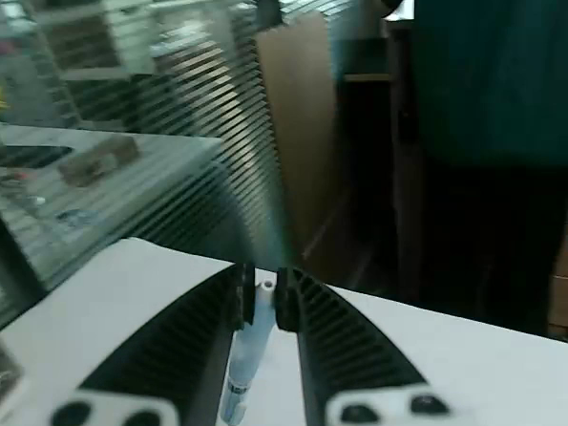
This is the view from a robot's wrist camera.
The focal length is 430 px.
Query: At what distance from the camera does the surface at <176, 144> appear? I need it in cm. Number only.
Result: 98.6
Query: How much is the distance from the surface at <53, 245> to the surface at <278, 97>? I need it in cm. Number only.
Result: 74.2
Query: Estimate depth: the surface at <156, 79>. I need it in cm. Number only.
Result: 91.9
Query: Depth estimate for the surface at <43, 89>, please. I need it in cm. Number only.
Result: 73.8
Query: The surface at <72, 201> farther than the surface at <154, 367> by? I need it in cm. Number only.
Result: 71.8
